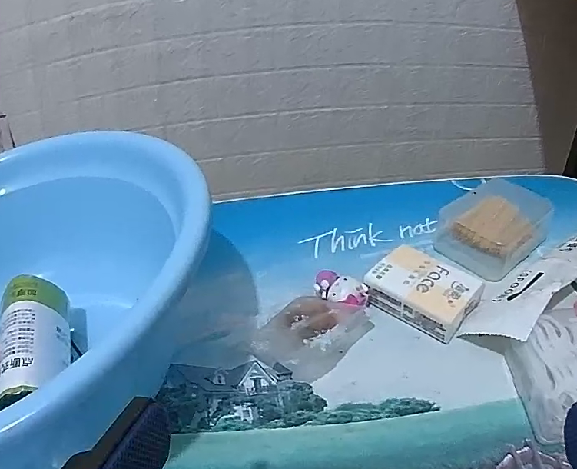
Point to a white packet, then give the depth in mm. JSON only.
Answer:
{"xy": [543, 282], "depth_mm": 254}

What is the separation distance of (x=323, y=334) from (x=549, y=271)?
0.499 feet

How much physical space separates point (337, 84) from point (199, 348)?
61.8 centimetres

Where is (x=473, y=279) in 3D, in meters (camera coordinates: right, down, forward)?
(0.114, 0.027, 0.275)

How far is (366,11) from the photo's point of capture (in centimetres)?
70.6

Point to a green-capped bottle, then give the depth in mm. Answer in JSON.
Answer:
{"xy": [30, 343], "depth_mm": 218}

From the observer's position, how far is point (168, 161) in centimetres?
26.2

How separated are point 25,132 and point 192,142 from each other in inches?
12.73

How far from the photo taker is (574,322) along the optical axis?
23.8cm

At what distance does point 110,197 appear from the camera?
309mm

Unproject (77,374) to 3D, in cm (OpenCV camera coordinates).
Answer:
(-7.2, 4.4, 14.2)

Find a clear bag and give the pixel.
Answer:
(313, 330)

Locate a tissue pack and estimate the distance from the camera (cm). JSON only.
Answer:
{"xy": [422, 290], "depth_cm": 27.1}

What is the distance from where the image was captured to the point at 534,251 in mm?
331

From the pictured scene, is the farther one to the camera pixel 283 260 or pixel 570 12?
pixel 570 12

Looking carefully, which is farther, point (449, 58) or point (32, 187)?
point (449, 58)

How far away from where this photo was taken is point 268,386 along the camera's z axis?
248 mm

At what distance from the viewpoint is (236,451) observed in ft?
0.706

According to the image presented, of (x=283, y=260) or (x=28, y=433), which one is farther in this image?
(x=283, y=260)

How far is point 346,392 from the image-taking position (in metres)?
0.241

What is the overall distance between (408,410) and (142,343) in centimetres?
14.3
